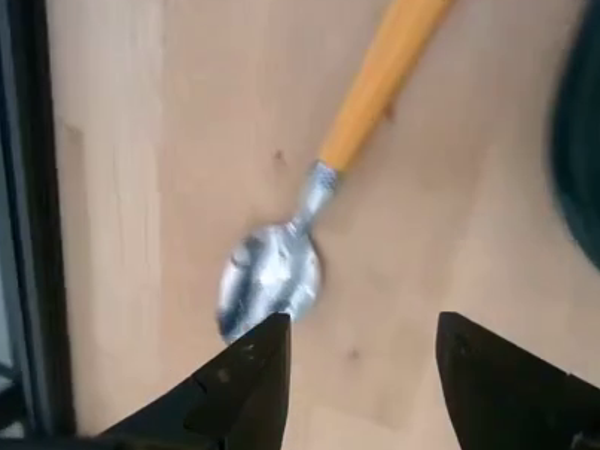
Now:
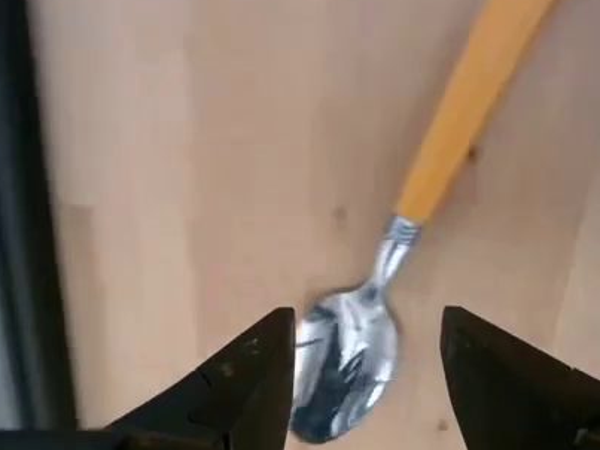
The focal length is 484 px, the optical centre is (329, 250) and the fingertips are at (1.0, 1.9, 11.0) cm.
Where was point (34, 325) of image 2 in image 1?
[32, 244]
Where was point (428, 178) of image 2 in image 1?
[344, 131]
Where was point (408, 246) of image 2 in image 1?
[330, 189]
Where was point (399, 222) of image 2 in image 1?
[323, 169]
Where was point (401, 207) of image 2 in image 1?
[324, 157]
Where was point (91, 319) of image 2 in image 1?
[80, 231]
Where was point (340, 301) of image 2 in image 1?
[270, 232]
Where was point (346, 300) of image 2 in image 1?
[275, 232]
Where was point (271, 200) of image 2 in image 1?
[222, 138]
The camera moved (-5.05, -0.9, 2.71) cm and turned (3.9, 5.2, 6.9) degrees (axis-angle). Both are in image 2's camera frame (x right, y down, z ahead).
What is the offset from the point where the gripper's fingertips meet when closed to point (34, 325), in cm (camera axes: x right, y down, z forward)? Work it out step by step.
Match in image 1: (32, 244)
Lens distortion: small
Without the rotation = (32, 244) rotated by (-3.9, -5.2, -6.9) degrees = (-30, 319)
Parallax in x = -30 - 34 = -64 px
Pixels from centre = -30 - 329 = -359 px
Depth = (focal length × move right - pixels from centre × move ahead) / parallax = (484 × (-5.05) - (-359) × 2.71) / (-64) = (-2444.2 - (-972.89)) / (-64) = -1471.31 / (-64) = 23.0 cm
Right of the camera ≈ -14.2 cm
Down from the camera ≈ 3.6 cm
Offset = (right, down, depth) - fingertips = (-14.2, 3.6, 23.0) - (1.0, 1.9, 11.0) = (-15.2, 1.7, 12.0) cm
Is that point where the fingertips would close? no
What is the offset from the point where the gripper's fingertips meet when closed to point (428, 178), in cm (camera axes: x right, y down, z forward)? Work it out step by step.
Match in image 1: (344, 131)
Lens distortion: small
Without the rotation = (344, 131) rotated by (-3.9, -5.2, -6.9) degrees = (288, 167)
Parallax in x = 288 - 428 = -140 px
Pixels from centre = 288 - 329 = -41 px
Depth = (focal length × move right - pixels from centre × move ahead) / parallax = (484 × (-5.05) - (-41) × 2.71) / (-140) = (-2444.2 - (-111.11)) / (-140) = -2333.09 / (-140) = 16.7 cm
Right of the camera = (x - centre x) × depth / focal length = (428 - 329) × 16.7 / 484 = 3.4 cm
Down from the camera = (y - centre y) × depth / focal length = (178 - 250) × 16.7 / 484 = -2.5 cm
Offset = (right, down, depth) - fingertips = (3.4, -2.5, 16.7) - (1.0, 1.9, 11.0) = (2.4, -4.4, 5.7) cm
Is that point where the fingertips would close? no
